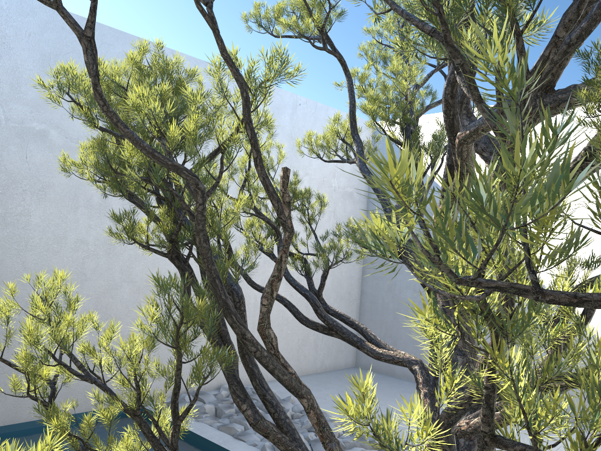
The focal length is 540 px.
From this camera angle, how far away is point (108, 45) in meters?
3.89

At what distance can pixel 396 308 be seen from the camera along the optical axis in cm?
567

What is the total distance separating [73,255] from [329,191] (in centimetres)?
273

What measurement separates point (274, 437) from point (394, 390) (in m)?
3.96

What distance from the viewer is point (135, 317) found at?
4.04 m

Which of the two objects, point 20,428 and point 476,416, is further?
point 20,428

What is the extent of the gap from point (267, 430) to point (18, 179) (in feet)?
9.44

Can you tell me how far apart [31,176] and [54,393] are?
262 centimetres

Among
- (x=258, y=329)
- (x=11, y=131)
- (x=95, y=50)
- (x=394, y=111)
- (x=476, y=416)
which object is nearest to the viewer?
(x=95, y=50)

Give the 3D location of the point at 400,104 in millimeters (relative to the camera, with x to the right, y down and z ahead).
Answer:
(380, -458, 2081)

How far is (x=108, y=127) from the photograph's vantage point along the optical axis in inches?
56.9

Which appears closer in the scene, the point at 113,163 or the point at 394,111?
the point at 113,163

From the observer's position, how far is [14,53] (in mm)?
3452

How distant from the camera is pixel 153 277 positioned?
0.95 m

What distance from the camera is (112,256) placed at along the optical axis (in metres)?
3.91

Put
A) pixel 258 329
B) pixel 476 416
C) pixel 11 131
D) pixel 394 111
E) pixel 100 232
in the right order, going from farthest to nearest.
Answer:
pixel 100 232 > pixel 11 131 > pixel 394 111 > pixel 476 416 > pixel 258 329

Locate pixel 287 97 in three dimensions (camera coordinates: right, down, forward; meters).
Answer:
(-0.12, -1.20, 5.15)

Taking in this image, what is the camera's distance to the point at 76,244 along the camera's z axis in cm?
373

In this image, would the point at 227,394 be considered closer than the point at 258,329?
No

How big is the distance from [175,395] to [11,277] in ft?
9.31

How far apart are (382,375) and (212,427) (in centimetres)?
250

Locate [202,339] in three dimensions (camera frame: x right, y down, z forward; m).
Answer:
(-0.83, 0.97, 4.49)

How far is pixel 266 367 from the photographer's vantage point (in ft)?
3.47
